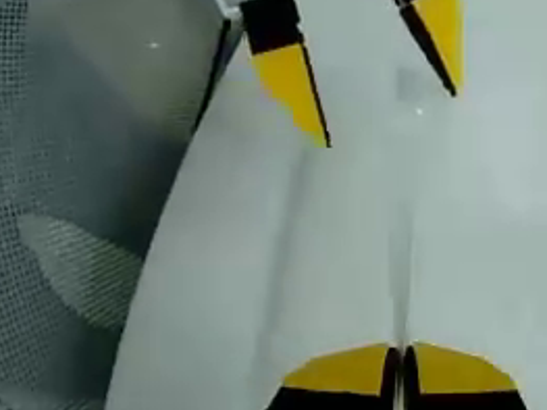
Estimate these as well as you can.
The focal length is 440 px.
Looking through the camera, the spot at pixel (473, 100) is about 12.1 inches away.
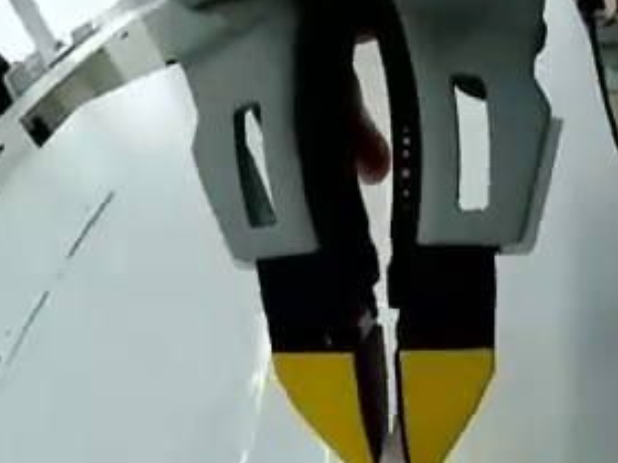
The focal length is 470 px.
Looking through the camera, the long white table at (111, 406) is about 12.4 inches away.
